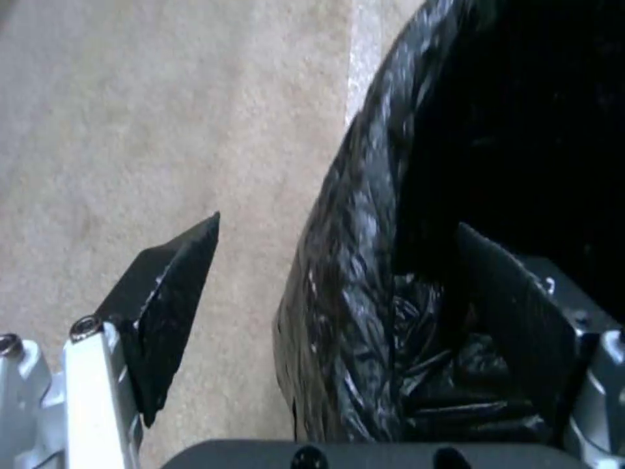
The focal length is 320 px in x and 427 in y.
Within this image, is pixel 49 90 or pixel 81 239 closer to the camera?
pixel 81 239

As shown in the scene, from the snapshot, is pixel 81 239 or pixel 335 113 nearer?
pixel 81 239

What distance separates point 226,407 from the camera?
313mm

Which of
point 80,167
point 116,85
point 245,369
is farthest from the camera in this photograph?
point 116,85

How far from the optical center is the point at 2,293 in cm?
31.3

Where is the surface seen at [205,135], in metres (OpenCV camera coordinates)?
(-0.133, -0.091, 0.393)

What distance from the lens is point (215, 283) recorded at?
13.58 inches

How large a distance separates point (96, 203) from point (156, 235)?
0.236ft

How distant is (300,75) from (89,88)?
265 millimetres

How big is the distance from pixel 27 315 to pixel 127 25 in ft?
0.97

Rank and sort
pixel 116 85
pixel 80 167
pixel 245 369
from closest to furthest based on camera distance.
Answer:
pixel 245 369 < pixel 80 167 < pixel 116 85

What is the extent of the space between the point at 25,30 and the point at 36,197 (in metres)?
0.18

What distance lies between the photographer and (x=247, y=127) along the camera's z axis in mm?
404

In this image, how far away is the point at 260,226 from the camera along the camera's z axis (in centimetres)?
36.9

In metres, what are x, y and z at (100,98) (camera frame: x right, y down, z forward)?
(-0.260, -0.125, 0.386)

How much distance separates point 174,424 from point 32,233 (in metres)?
0.21

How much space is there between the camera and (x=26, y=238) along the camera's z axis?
0.33 metres

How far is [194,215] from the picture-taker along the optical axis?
14.35 inches

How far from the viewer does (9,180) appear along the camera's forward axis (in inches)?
13.47

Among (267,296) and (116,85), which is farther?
(116,85)

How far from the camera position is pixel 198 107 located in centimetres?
40.2

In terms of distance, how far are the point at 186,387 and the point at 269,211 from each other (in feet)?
0.54

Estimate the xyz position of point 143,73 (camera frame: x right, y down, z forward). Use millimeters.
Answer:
(-217, -154, 404)
